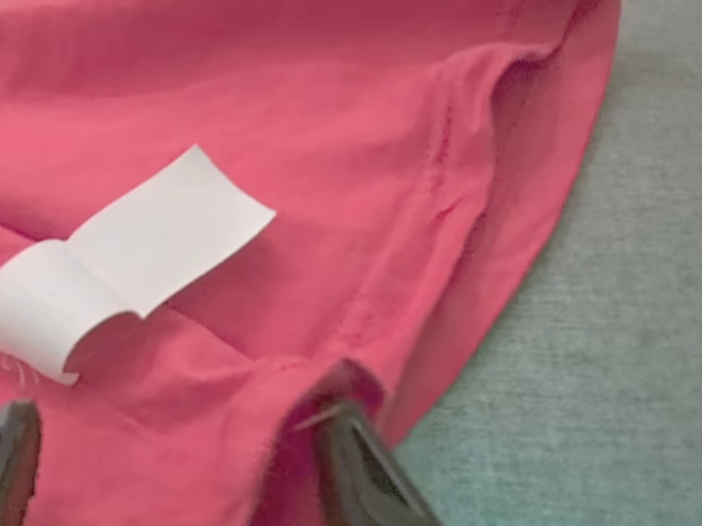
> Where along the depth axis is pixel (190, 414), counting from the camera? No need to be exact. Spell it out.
Eleven centimetres.
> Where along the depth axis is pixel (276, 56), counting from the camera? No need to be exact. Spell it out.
Twenty centimetres.
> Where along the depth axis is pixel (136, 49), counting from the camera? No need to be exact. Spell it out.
Twenty centimetres.
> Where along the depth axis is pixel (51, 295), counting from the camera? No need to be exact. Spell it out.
Eleven centimetres.
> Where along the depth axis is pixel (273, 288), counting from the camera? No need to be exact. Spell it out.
Thirteen centimetres.
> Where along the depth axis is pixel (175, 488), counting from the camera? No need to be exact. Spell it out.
Ten centimetres.
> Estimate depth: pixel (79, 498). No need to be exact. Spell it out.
Ten centimetres.
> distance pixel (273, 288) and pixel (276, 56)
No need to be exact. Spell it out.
Nine centimetres.
